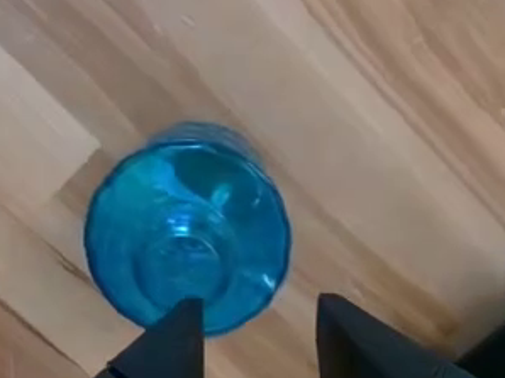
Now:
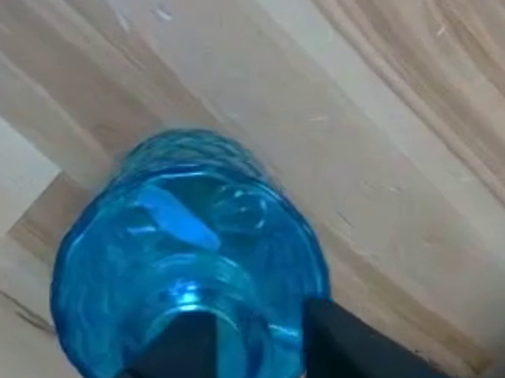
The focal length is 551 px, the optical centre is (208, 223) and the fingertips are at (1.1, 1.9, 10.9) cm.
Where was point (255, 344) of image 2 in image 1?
[227, 271]
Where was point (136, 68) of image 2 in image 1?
[166, 66]
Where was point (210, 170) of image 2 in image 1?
[205, 145]
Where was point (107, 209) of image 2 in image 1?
[127, 172]
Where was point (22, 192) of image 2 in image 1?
[68, 162]
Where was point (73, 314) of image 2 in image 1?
[100, 254]
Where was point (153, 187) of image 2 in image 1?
[162, 155]
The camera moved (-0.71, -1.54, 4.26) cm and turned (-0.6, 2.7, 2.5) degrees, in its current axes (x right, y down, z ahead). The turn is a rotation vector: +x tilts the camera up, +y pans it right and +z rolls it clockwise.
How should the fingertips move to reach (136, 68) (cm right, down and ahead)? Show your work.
Match in image 1: (166, 66)
Lens distortion: small
Corrected for the turn = (166, 66) rotated by (0.6, -2.7, -2.5) degrees = (133, 62)
Disparity in y = 62 - 68 = -6 px, too small to triangulate
Depth ≈ 18.8 cm
Right of the camera = (x - centre x) · depth / focal length = (136 - 208) · 18.8 / 551 = -2.5 cm
Down from the camera = (y - centre y) · depth / focal length = (68 - 223) · 18.8 / 551 = -5.3 cm
From the fingertips = (right, down, depth) - fingertips = (-2.5, -5.3, 18.8) - (1.1, 1.9, 10.9) = (-3.6, -7.2, 7.9) cm
Would closing now pinch that exact spot? no
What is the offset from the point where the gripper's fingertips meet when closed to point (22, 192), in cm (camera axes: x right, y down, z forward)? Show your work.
Match in image 1: (68, 162)
Lens distortion: small
Corrected for the turn = (68, 162) rotated by (0.6, -2.7, -2.5) degrees = (37, 162)
Disparity in y = 162 - 192 = -30 px
Pixels from centre = 162 - 223 = -61 px
Depth = (focal length · move down - pixels from centre · move ahead) / disparity = (551 · (-1.54) - (-61) · 4.26) / (-30) = (-848.54 - (-259.86)) / (-30) = -588.68 / (-30) = 19.6 cm
Right of the camera = (x - centre x) · depth / focal length = (22 - 208) · 19.6 / 551 = -6.6 cm
Down from the camera = (y - centre y) · depth / focal length = (192 - 223) · 19.6 / 551 = -1.1 cm
From the fingertips = (right, down, depth) - fingertips = (-6.6, -1.1, 19.6) - (1.1, 1.9, 10.9) = (-7.7, -3.0, 8.7) cm
Would closing now pinch that exact spot? no
